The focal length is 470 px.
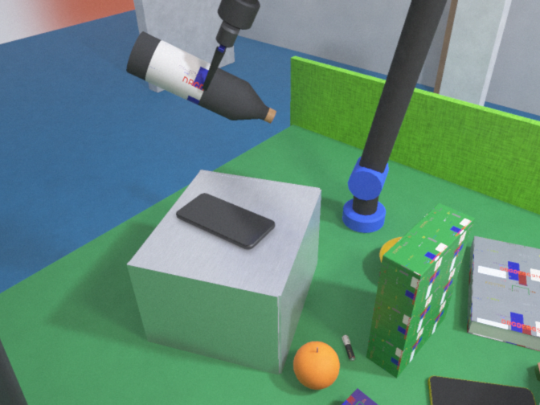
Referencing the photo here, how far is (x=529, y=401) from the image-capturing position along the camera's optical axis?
68.5cm

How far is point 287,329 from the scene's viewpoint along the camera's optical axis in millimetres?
725

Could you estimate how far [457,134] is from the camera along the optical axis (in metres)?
1.087

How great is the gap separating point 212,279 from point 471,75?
191.4 centimetres

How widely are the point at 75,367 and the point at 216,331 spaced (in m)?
0.241

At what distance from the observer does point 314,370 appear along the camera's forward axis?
0.681 metres

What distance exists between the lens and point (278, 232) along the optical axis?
741 millimetres

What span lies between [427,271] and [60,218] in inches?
75.50

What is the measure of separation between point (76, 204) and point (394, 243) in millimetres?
1733

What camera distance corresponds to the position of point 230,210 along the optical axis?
0.775 metres

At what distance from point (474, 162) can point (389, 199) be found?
21.2 cm

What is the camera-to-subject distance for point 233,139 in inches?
106.57

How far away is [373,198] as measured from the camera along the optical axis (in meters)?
0.953

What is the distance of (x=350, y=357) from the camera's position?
0.749 metres

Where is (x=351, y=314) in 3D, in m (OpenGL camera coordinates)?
(0.143, -0.197, -0.831)

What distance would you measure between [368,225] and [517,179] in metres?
0.357

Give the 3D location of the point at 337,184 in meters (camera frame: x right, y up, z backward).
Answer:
(0.167, 0.044, -1.158)

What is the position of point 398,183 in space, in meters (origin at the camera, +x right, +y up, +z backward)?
(0.314, 0.046, -1.156)
